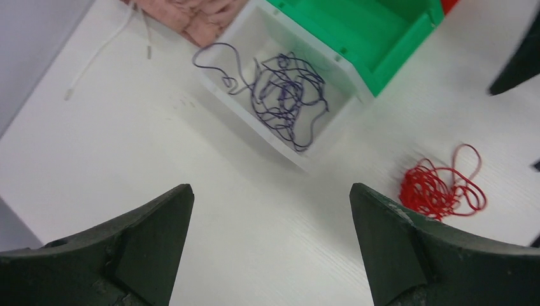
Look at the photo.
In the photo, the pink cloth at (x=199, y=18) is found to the left of the gripper.
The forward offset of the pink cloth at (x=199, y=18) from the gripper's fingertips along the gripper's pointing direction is 31.0 cm.
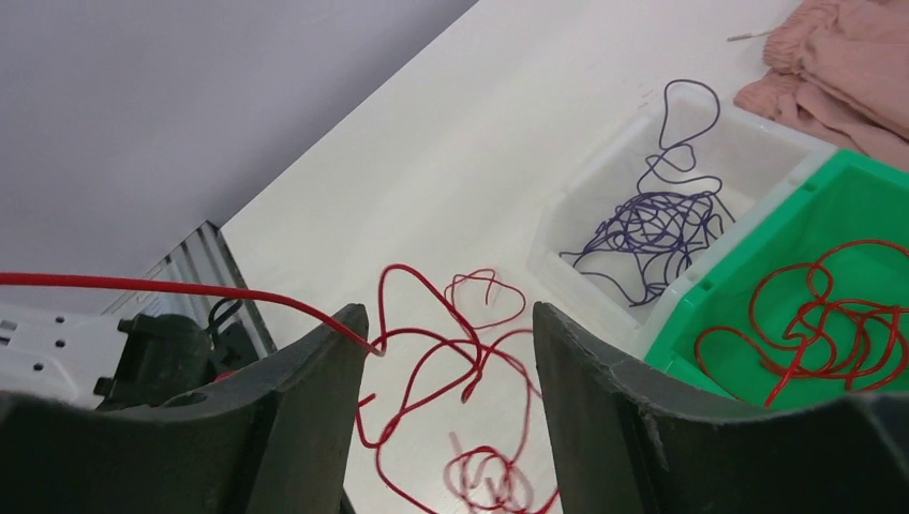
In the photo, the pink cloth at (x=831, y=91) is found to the right of the gripper.
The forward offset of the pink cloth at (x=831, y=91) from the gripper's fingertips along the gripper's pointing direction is 23.8 cm.
